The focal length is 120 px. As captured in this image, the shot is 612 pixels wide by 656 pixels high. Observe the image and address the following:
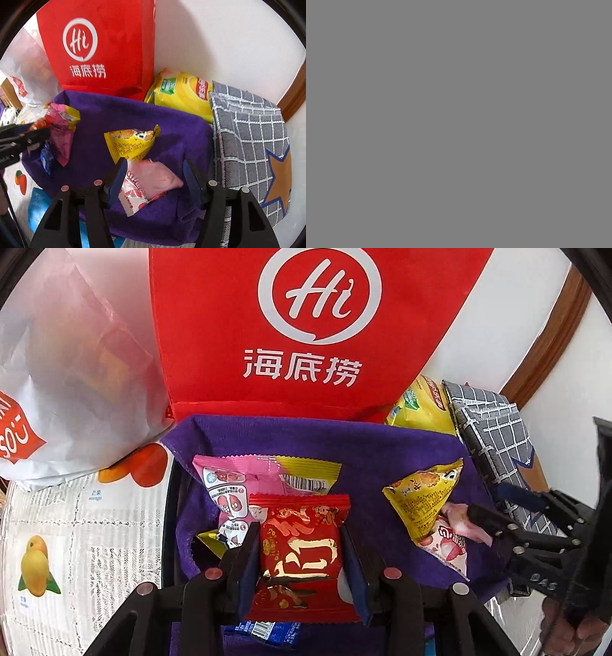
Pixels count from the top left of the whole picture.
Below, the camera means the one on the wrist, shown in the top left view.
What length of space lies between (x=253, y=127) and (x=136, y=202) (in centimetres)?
26.0

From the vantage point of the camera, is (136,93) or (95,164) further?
(136,93)

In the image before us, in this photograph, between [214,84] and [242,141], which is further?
[214,84]

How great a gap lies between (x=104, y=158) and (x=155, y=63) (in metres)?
0.23

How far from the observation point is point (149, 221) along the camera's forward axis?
5.00 inches

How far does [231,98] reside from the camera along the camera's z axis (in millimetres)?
200

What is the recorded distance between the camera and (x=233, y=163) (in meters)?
0.13

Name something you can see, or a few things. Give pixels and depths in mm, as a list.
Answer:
- pale pink snack pouch (157, 179): 140 mm
- yellow triangular snack bag (130, 145): 147 mm
- white wall (220, 42): 172 mm

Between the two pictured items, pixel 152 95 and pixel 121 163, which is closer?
pixel 121 163

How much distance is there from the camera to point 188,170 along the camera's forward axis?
0.311 ft

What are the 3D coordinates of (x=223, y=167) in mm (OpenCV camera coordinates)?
(90, 49, 131)

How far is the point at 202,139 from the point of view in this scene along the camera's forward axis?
0.17 m

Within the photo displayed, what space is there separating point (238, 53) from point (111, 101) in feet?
1.00

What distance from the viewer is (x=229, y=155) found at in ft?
0.44

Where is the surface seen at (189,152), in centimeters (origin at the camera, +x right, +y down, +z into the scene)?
(5.2, 3.5, 17.5)

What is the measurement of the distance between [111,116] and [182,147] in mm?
142

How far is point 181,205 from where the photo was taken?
12.9 cm

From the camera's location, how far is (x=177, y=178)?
0.15 meters
